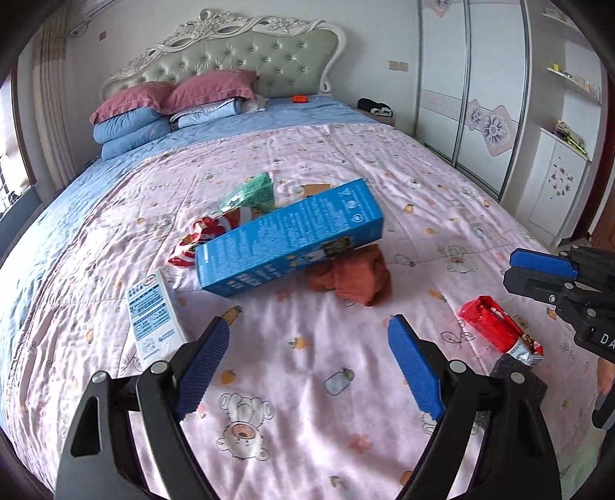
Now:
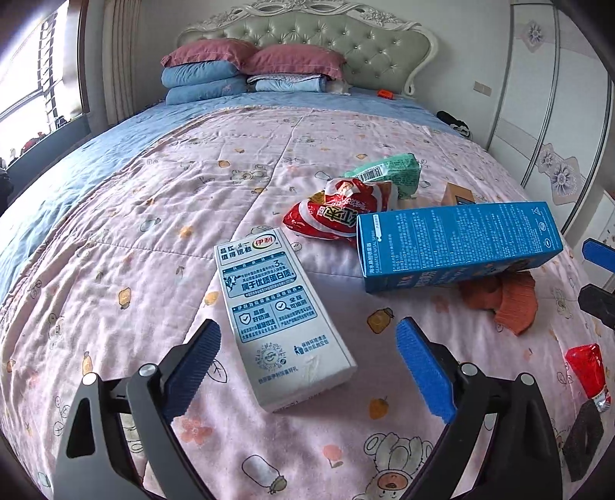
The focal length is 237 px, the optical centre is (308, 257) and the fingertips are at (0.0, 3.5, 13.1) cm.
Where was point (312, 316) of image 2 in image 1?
[168, 319]
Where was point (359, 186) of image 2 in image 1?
[206, 223]
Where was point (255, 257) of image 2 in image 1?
[144, 291]
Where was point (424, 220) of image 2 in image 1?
[234, 238]
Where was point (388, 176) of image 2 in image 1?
[243, 201]
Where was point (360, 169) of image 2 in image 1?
[228, 199]
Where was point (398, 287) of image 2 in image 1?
[240, 289]
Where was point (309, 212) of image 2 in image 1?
[181, 251]
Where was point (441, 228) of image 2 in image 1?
[245, 240]
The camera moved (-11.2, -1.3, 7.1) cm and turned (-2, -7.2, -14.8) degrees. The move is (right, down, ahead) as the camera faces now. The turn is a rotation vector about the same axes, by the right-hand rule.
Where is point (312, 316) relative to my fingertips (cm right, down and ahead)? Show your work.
Same point in image 1: (168, 319)
Lens distortion: too large to triangulate
Estimated depth: about 12.2 cm
Right of the camera = (x - centre x) * depth / focal length = (312 - 308) * 12.2 / 237 = 0.2 cm
Down from the camera = (y - centre y) * depth / focal length = (316 - 257) * 12.2 / 237 = 3.0 cm
From the fingertips = (right, down, depth) - fingertips = (0.2, 3.0, 12.2) - (0.0, 3.5, 13.1) = (0.2, -0.5, -0.9) cm
Would closing now pinch that exact spot? yes
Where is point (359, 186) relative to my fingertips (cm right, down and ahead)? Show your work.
Same point in image 1: (206, 223)
Lens distortion: too large to triangulate
Estimated depth: about 19.0 cm
Right of the camera: about 4.2 cm
Down from the camera: about -5.9 cm
From the fingertips = (right, down, depth) - fingertips = (4.2, -5.9, 19.0) - (0.0, 3.5, 13.1) = (4.2, -9.4, 5.9) cm
Would closing now pinch that exact spot? no
